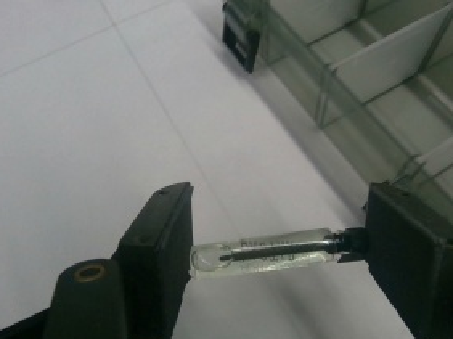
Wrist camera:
1. Work out how long the small vial at (x=306, y=248) is. Answer in a sentence.
The estimated length of the small vial at (x=306, y=248) is 38 mm.
